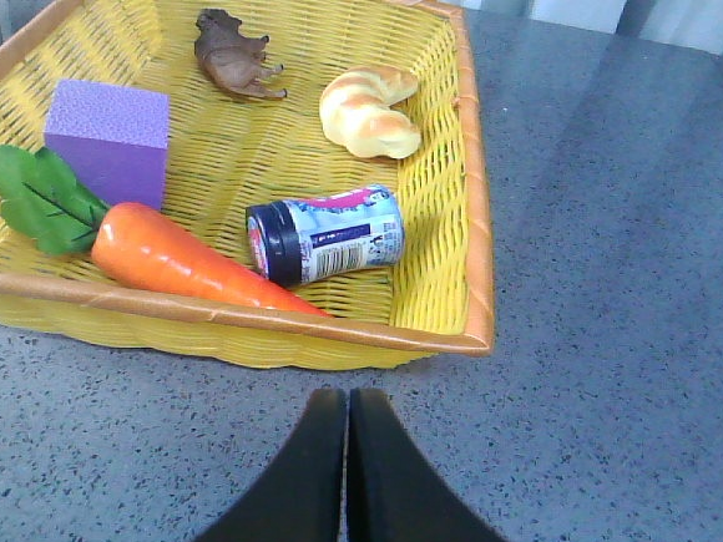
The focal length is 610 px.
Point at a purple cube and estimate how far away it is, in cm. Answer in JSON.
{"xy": [107, 130], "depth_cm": 32.8}
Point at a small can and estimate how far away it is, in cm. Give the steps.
Location: (320, 237)
Edges: (319, 198), (334, 273)
Size in the image = √((334 − 319)² + (273 − 198)²) = 76 px
Real size ≈ 4.1 cm
Distance from the camera = focal length × real size ÷ size in the image = 610 × 4.1 ÷ 76 = 32.9 cm
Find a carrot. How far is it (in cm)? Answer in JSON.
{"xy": [143, 249], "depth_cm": 30.8}
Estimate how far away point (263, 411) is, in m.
0.306
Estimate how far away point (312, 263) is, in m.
0.327
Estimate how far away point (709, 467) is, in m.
0.318
